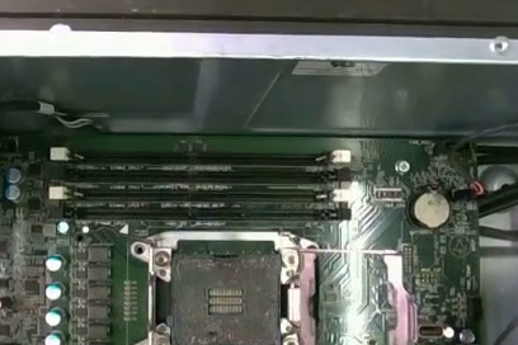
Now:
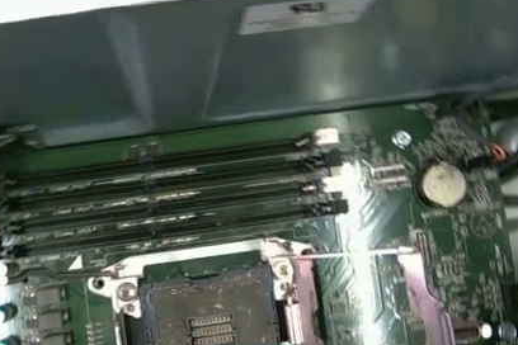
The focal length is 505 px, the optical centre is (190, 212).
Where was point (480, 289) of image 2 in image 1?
[449, 299]
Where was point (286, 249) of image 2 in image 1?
[295, 243]
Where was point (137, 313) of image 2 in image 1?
[167, 278]
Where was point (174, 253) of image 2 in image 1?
[204, 233]
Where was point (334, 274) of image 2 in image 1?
[332, 269]
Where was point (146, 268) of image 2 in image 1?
[179, 242]
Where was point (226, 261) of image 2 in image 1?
[245, 246]
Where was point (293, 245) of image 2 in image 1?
[302, 241]
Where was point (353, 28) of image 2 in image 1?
[373, 80]
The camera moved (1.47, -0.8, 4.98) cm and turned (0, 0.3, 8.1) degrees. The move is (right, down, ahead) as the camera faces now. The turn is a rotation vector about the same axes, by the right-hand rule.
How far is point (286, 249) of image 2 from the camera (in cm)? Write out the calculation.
Match in image 1: (295, 243)
Lens distortion: small
Without the rotation = (295, 243) rotated by (0, -0.3, -8.1) degrees = (296, 228)
Disparity in y = 228 - 249 = -21 px
Pixels from centre = 228 - 212 = 16 px
Depth = (focal length * move down - pixels from centre * move ahead) / disparity = (505 * (-0.8) - 16 * 4.98) / (-21) = (-404 - 79.68) / (-21) = -483.68 / (-21) = 23.0 cm
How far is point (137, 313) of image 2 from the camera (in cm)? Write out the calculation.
Match in image 1: (167, 278)
Lens distortion: small
Without the rotation = (167, 278) rotated by (0, -0.3, -8.1) degrees = (174, 281)
Disparity in x = 174 - 137 = 37 px
Pixels from centre = 174 - 190 = -16 px
Depth = (focal length * move right - pixels from centre * move ahead) / disparity = (505 * 1.47 - (-16) * 4.98) / 37 = (742.35 - (-79.68)) / 37 = 822.03 / 37 = 22.2 cm
